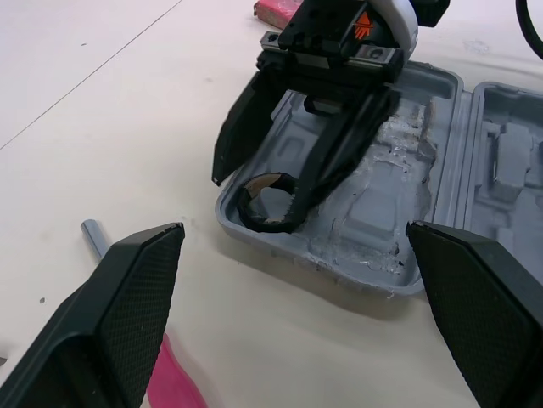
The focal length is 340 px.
Compare the depth of the spot at pixel (495,188) and the spot at pixel (342,61). Which is farther? Reply in plain English.
I think the spot at pixel (495,188).
Compare the depth of the spot at pixel (370,43) and the spot at pixel (450,109). Which is farther? Reply in plain English.
I think the spot at pixel (450,109).
Compare the depth of the spot at pixel (484,269) and the spot at pixel (417,184). Which is farther? Reply in plain English.
I think the spot at pixel (417,184).
What distance is the spot at pixel (400,28) from the camera at? Reply in plain English.
15.8 centimeters, roughly.
